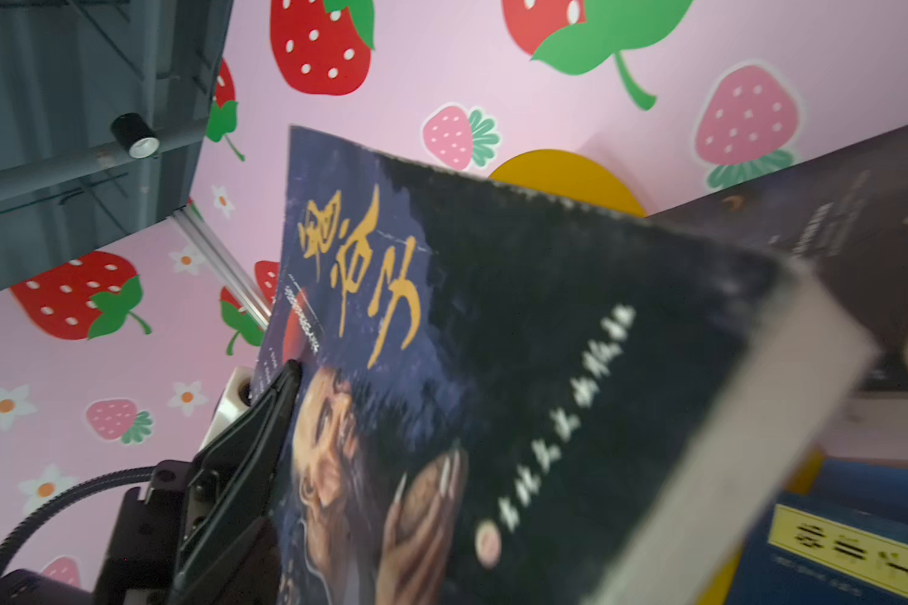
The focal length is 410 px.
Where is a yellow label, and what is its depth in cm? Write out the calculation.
Position in the image: (857, 564)
Endpoints: (855, 578), (870, 532)
Apparent size = sqrt((870 - 855)**2 + (578 - 532)**2) = 48 px
Actual size ~ 3.1 cm
Distance from the camera = focal length * actual size / apparent size = 410 * 3.1 / 48 = 26.5 cm
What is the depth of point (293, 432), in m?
0.156
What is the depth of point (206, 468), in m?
0.185
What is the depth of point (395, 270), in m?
0.112
